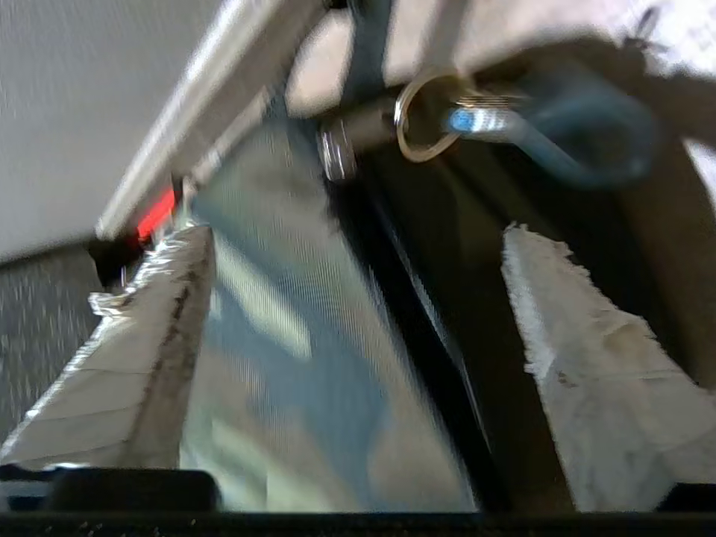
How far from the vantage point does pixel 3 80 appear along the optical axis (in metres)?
0.26

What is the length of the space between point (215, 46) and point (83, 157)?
176 mm

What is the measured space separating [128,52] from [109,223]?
391 millimetres

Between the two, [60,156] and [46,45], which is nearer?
[46,45]

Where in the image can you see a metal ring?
(425, 115)

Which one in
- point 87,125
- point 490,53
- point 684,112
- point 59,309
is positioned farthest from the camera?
point 59,309

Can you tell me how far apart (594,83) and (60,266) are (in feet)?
2.08

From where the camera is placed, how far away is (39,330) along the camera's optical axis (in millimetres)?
572

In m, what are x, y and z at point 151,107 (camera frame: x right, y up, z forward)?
(-0.163, 0.127, 0.367)

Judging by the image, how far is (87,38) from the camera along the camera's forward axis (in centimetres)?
25.8

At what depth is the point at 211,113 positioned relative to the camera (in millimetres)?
405

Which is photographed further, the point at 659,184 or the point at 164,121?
the point at 164,121

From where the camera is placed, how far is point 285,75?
1.225 ft

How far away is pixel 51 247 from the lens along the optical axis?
61.1 cm

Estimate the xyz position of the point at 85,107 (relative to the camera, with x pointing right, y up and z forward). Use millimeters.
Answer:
(-191, 113, 324)

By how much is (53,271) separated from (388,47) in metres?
0.53

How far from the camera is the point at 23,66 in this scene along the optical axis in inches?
10.04

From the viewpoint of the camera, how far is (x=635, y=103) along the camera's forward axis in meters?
0.23
